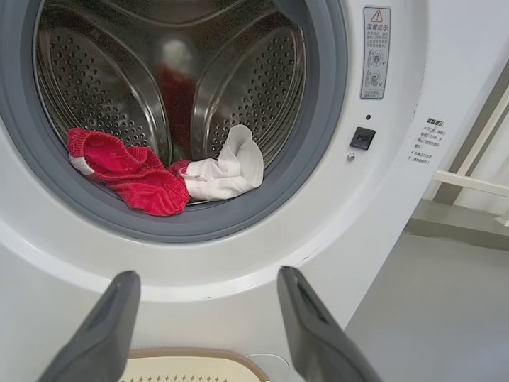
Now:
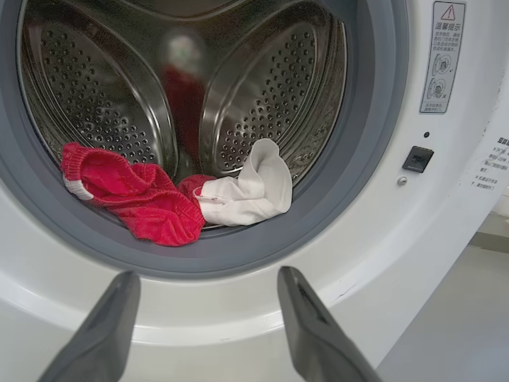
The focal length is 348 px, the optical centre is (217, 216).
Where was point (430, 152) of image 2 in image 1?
[372, 132]
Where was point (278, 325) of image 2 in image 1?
[253, 286]
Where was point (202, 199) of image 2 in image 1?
[187, 176]
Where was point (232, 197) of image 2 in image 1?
[212, 175]
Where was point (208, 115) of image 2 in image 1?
[198, 111]
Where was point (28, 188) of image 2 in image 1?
[41, 160]
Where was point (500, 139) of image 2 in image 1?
[428, 119]
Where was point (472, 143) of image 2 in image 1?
[407, 124]
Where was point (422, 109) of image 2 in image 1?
[362, 96]
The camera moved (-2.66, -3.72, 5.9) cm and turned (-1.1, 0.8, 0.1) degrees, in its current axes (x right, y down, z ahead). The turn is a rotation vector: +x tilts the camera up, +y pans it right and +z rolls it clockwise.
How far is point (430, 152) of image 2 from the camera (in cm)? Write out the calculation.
In image 1: (372, 132)
Lens distortion: small
Corrected for the turn = (372, 132) rotated by (1.1, -0.8, -0.1) degrees = (367, 125)
Disparity in x = 367 - 430 = -63 px
Pixels from centre = 367 - 217 = 150 px
Depth = (focal length * move right - pixels from centre * move ahead) / disparity = (348 * (-2.66) - 150 * 5.9) / (-63) = (-925.68 - 885) / (-63) = -1810.68 / (-63) = 28.7 cm
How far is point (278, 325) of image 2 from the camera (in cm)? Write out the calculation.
In image 1: (253, 286)
Lens distortion: small
Corrected for the turn = (253, 286) rotated by (1.1, -0.8, -0.1) degrees = (248, 279)
Disparity in y = 279 - 325 = -46 px
Pixels from centre = 279 - 216 = 63 px
Depth = (focal length * move down - pixels from centre * move ahead) / disparity = (348 * (-3.72) - 63 * 5.9) / (-46) = (-1294.56 - 371.7) / (-46) = -1666.26 / (-46) = 36.2 cm
